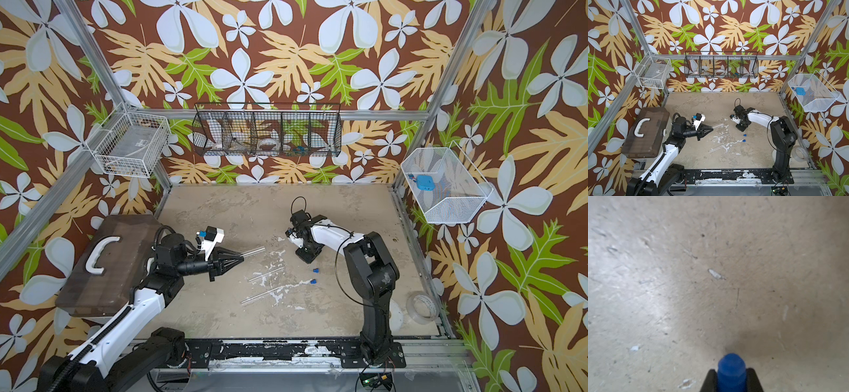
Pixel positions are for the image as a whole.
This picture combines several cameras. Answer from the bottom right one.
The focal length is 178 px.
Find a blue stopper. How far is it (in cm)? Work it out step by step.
Pixel: (731, 381)
Opposite edges: (717, 382), (745, 382)
Size in pixels = 745 - 717 = 28 px
Actual size ≈ 1.3 cm
Depth = focal length × actual size / size in pixels = 178 × 1.3 / 28 = 8.3 cm
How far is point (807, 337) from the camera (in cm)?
10.6
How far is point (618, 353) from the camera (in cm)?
9.8
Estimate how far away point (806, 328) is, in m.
0.103
